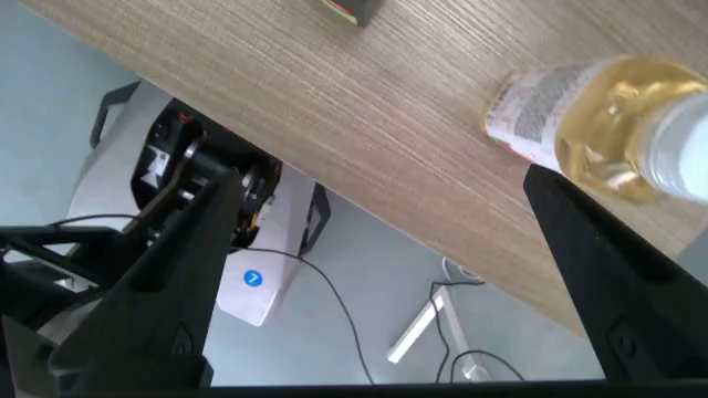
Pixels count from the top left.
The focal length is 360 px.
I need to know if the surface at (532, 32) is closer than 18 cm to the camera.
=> Nope.
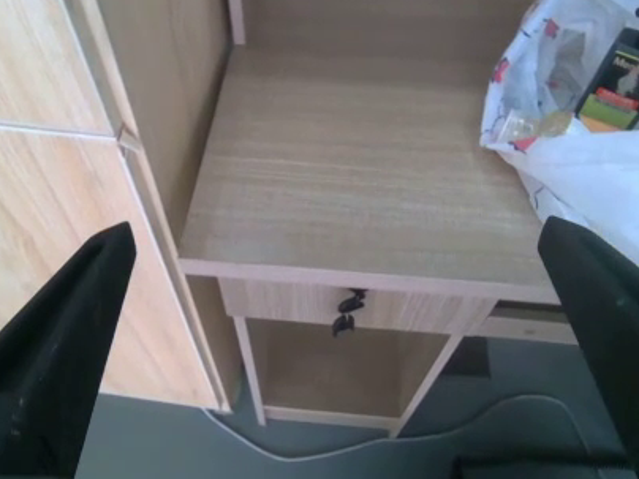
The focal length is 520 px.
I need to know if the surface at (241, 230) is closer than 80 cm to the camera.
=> Yep.
